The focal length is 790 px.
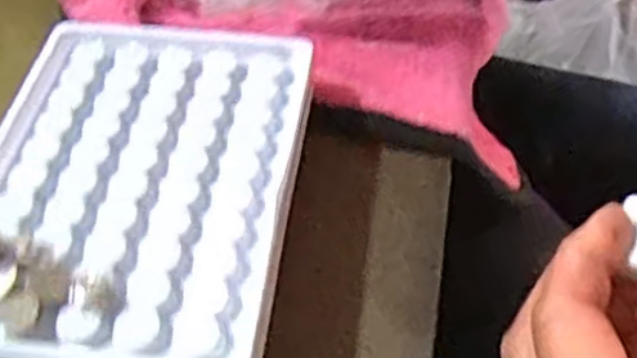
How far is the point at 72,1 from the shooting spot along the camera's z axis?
31.8 centimetres

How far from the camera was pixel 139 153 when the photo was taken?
0.812ft

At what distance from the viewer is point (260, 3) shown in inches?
13.30

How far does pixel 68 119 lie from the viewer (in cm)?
25.6

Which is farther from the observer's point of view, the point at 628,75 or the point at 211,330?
the point at 628,75

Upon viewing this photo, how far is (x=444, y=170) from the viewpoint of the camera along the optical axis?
283 millimetres

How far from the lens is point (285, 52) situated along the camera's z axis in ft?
0.906

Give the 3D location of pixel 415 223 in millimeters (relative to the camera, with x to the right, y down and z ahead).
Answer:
(33, 15, 268)

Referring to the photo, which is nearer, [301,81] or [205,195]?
[205,195]

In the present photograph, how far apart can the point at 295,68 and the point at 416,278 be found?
0.273ft

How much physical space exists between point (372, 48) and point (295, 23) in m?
0.035

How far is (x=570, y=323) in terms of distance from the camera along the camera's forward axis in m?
0.224

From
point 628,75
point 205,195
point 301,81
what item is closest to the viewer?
point 205,195

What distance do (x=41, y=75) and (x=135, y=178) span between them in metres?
0.058

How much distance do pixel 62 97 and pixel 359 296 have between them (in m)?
0.118

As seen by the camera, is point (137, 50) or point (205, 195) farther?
point (137, 50)

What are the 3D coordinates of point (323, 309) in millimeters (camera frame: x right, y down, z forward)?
(1, 40, 243)

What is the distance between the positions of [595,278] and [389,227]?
6.7cm

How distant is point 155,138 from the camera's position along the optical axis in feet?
0.822

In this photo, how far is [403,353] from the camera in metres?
0.235

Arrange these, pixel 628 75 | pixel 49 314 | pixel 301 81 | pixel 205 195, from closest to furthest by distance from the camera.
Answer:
pixel 49 314 < pixel 205 195 < pixel 301 81 < pixel 628 75

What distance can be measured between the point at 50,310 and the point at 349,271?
0.094 m

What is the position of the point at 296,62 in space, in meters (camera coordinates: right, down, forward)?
(-0.008, -0.040, 0.274)
